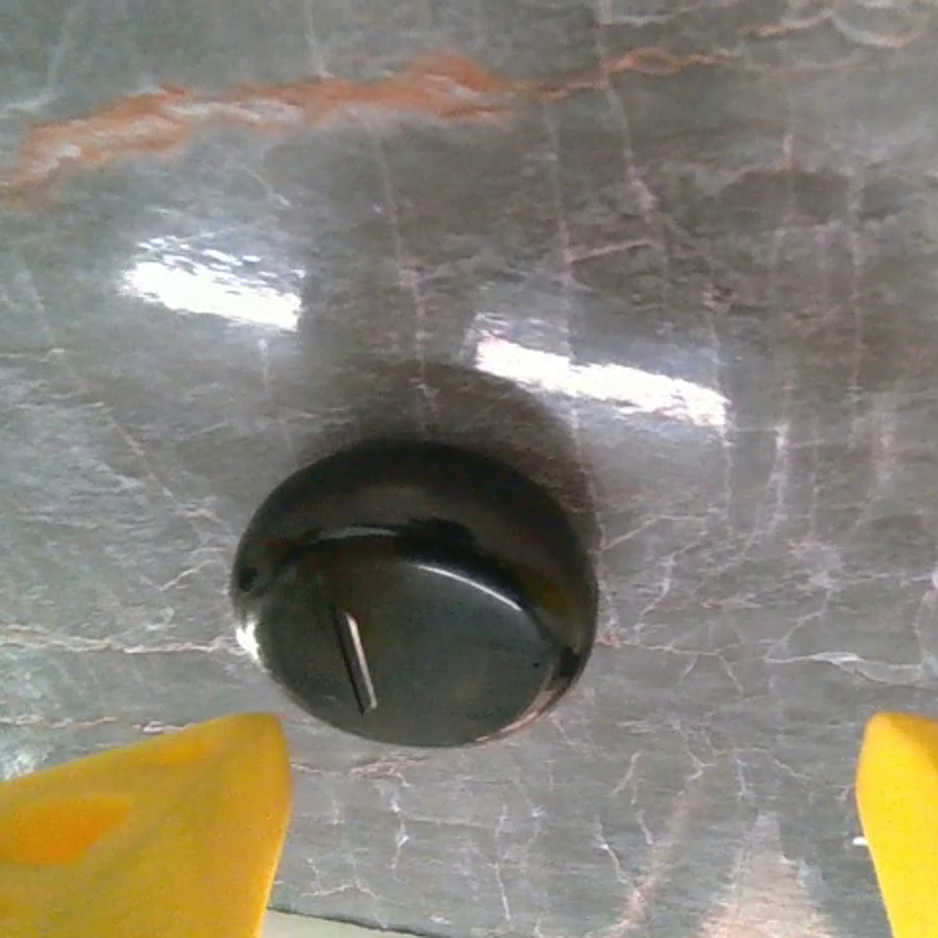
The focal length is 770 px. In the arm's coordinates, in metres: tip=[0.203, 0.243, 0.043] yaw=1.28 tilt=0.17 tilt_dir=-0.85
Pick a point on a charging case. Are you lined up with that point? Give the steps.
Charging case: at (417, 598)
Spot straight below the gripper: (581, 668)
Error right in the image ≈ -0.019 m
Error up in the image ≈ 0.015 m
Image right, in the arm's axes = (cos(yaw), sin(yaw)) = (cos(1.28), sin(1.28)) = (0.287, 0.958)
Image up, in the arm's axes = (-sin(yaw), cos(yaw)) = (-0.958, 0.287)
Move = error right × image right + error up × image up = -0.019 × (0.287, 0.958) + 0.015 × (-0.958, 0.287) = (-0.020, -0.014) m
Target = tip + move = (0.203, 0.243) + (-0.020, -0.014) = (0.183, 0.229) m
Distance to move = √((-0.020)² + (-0.014)²) = 0.024 m
Lined up (within 0.02 m)? 0.024 ≥ 0.02, so no
